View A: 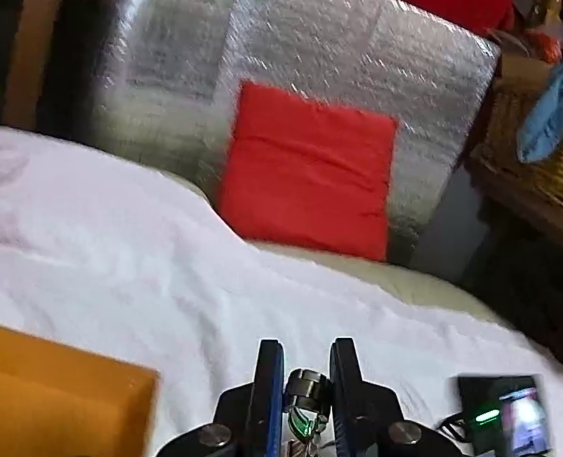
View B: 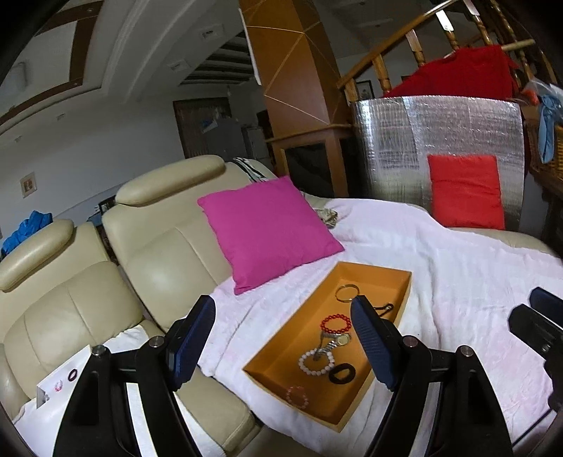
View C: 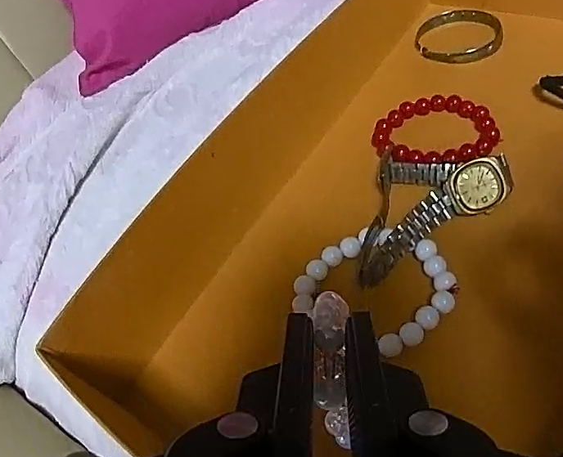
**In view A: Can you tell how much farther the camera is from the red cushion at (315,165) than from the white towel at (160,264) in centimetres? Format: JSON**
{"value_cm": 36.8}

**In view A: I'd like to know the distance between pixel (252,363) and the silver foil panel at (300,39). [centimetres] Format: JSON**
{"value_cm": 80.0}

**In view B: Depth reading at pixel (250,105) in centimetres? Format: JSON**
{"value_cm": 471.5}

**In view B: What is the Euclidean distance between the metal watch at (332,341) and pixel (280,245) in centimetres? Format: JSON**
{"value_cm": 35.2}

